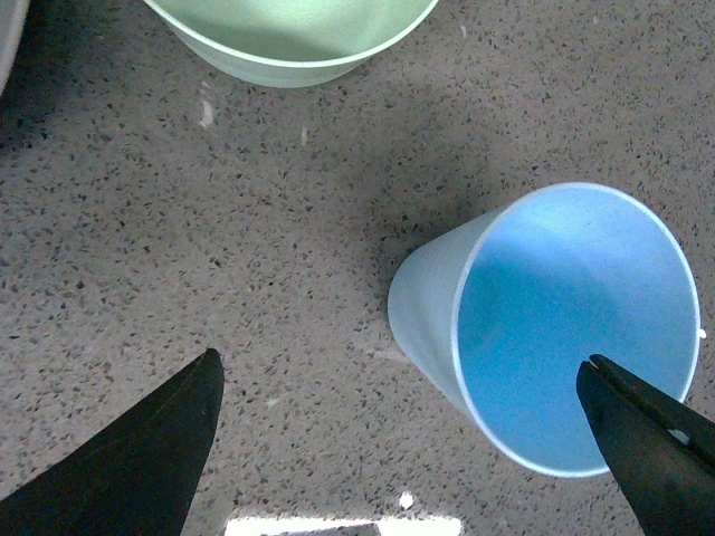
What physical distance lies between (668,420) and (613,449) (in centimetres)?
1.7

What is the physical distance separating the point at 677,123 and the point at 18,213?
0.982 feet

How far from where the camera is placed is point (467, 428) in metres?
0.196

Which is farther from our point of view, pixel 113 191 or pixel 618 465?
pixel 113 191

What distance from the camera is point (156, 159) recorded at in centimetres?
16.6

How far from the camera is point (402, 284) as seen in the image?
0.531ft

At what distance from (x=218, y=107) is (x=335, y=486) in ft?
0.518

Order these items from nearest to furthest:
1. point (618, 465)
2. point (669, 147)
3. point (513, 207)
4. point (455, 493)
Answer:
point (618, 465) → point (513, 207) → point (455, 493) → point (669, 147)

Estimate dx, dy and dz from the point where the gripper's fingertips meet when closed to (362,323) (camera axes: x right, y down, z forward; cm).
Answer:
(-0.7, -0.1, 8.3)

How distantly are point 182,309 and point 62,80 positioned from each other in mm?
93

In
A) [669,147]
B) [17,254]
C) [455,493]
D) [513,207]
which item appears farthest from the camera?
[669,147]

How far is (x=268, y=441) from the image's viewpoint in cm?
17.5

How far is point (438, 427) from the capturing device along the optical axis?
7.58 inches

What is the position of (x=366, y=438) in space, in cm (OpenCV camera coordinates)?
(0.4, 6.8, 18.5)

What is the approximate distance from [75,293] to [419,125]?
151 mm

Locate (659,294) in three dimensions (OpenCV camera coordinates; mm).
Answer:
(90, 6, 132)

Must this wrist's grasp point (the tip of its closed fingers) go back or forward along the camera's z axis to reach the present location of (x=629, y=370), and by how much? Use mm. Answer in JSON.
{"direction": "forward", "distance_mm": 34}

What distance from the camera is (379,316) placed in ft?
0.613

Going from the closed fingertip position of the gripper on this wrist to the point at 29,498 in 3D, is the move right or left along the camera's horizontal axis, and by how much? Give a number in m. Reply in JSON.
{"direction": "left", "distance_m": 0.053}

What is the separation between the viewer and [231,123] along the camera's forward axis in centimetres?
17.3

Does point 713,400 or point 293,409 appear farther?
point 713,400

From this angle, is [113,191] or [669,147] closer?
[113,191]

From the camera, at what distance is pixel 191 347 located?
168 millimetres

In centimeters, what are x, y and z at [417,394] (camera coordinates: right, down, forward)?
(2.6, 5.1, 19.0)

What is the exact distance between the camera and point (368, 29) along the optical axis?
0.580 feet

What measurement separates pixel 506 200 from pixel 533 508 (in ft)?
0.465

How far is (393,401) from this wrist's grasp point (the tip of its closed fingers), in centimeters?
9.2
